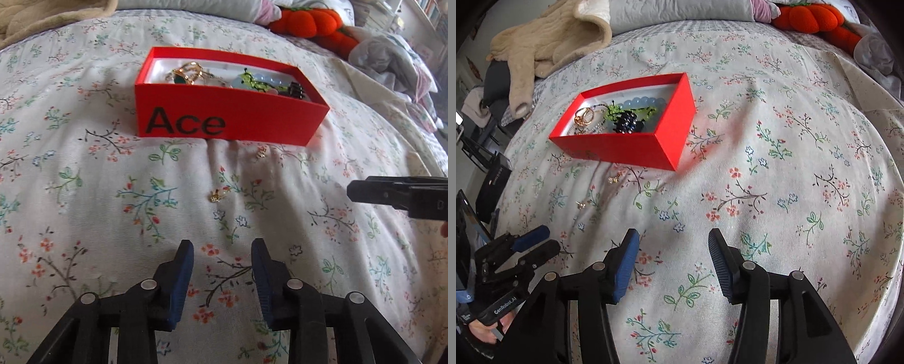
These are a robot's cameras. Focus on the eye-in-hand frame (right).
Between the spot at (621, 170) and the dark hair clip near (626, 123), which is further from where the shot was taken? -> I think the spot at (621, 170).
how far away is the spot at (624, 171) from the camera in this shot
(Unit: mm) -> I'd say 185 mm.
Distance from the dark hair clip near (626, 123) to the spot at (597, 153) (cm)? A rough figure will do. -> Around 8 cm, point to point.
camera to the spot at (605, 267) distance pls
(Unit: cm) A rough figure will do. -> 7 cm.
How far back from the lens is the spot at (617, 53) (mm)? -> Depth: 345 mm.
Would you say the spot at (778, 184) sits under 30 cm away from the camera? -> yes
